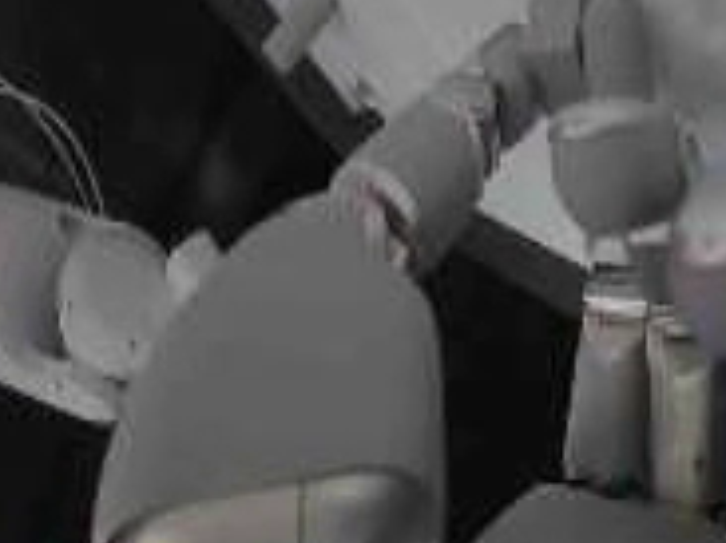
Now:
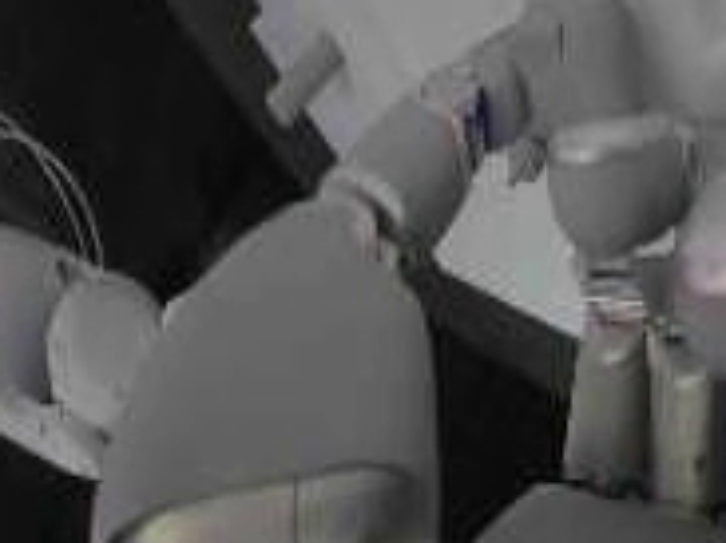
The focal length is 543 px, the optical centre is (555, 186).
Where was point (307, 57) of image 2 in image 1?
[303, 1]
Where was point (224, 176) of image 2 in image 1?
[217, 100]
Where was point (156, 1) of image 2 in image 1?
out of view
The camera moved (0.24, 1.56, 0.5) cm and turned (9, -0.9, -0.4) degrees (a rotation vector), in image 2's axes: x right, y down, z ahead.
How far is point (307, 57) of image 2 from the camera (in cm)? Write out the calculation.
In image 1: (303, 1)
Lens distortion: too large to triangulate
Depth ≈ 21.7 cm
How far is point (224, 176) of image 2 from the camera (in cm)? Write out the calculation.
In image 1: (217, 100)
Lens distortion: too large to triangulate
Depth ≈ 55.7 cm
